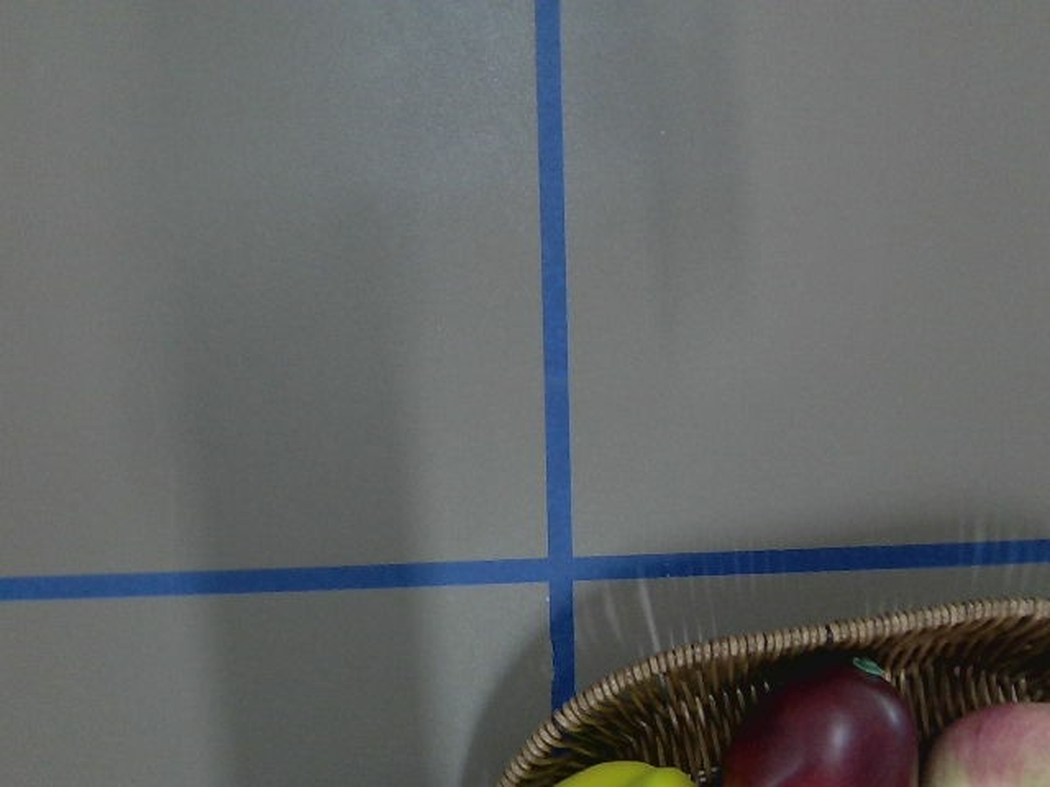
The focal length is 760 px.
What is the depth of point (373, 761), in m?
0.316
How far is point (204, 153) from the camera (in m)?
0.307
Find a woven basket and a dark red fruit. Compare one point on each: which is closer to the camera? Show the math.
Woven basket: at (673, 709), depth ≈ 29.8 cm
Dark red fruit: at (837, 728), depth ≈ 26.7 cm
Depths: 26.7 < 29.8
Answer: dark red fruit
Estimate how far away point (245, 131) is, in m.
0.306
